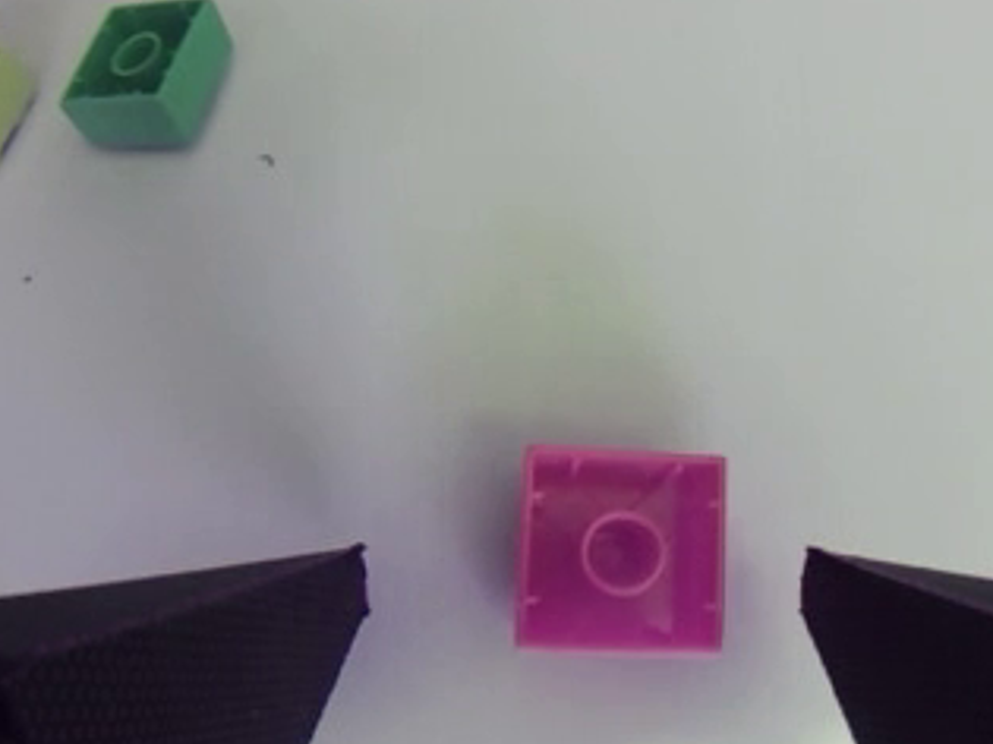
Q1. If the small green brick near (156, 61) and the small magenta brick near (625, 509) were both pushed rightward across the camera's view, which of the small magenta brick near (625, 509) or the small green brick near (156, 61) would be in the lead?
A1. The small magenta brick

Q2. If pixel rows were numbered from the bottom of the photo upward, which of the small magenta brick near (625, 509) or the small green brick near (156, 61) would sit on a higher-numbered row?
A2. The small green brick

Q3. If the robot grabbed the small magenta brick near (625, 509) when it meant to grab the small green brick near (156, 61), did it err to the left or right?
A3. Right

